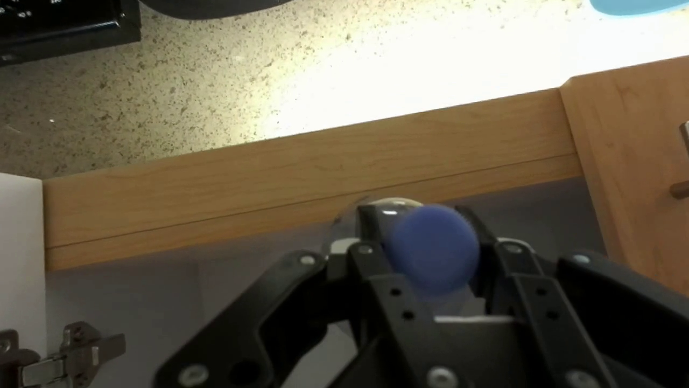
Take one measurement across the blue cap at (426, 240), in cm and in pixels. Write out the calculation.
True span ≈ 3.1 cm
Edges: (400, 218), (472, 277)
Apparent span = √((472 − 400)² + (277 − 218)²) = 93 px
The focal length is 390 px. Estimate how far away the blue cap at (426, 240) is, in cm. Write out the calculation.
Distance from the camera = focal length × true span ÷ apparent span = 390 × 3.1 ÷ 93 = 13.0 cm
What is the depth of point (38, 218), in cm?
27.5
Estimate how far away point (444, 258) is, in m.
0.134
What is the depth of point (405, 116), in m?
0.285
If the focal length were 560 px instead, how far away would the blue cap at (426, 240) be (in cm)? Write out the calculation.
Distance from the camera = focal length × true span ÷ apparent span = 560 × 3.1 ÷ 93 = 18.7 cm
